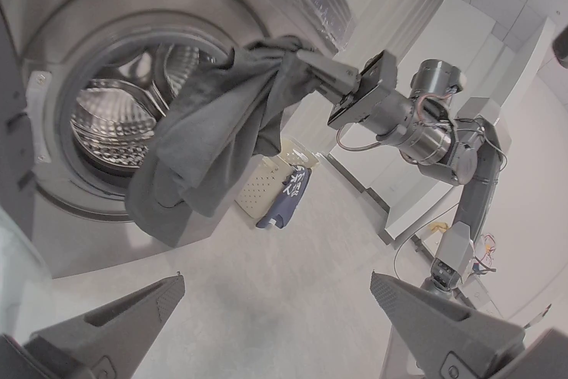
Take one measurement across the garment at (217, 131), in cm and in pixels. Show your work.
Actual size ≈ 9.9 cm
Edge pixels: (174, 99), (252, 156)
Size in the image = √((252 - 174)² + (156 - 99)²) = 97 px
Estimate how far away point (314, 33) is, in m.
0.322
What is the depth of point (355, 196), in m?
2.276
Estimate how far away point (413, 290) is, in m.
0.066
